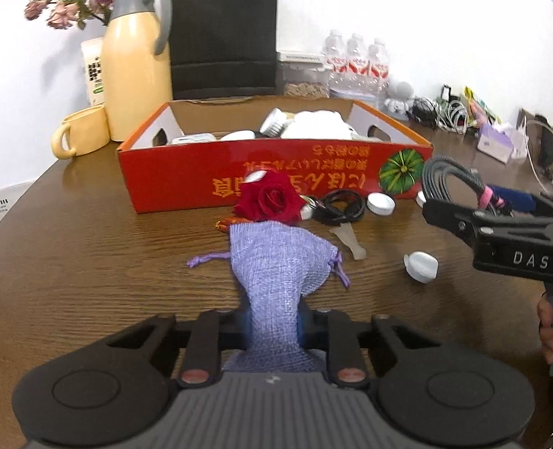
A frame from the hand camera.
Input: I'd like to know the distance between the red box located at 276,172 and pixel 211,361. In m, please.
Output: It's about 0.188 metres.
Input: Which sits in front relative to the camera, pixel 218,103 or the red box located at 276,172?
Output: It's the red box located at 276,172.
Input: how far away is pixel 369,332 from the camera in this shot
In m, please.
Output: Depth: 0.092 metres.
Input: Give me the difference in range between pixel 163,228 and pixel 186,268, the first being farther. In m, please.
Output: It's 0.037 metres deeper.
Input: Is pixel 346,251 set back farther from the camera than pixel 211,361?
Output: Yes
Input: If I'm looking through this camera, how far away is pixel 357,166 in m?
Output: 0.259 metres from the camera.
